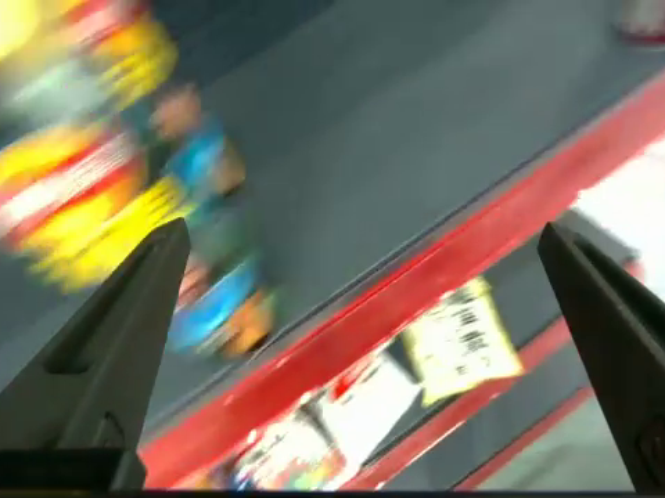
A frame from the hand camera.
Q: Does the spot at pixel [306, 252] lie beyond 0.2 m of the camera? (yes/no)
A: yes
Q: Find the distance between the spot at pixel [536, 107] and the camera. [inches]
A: 13 in
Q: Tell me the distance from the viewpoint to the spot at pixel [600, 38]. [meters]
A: 0.34 m
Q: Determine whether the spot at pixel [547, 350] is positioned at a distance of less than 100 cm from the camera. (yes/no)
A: yes
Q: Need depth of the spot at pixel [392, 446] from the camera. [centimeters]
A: 62 cm
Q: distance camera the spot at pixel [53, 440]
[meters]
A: 0.07 m
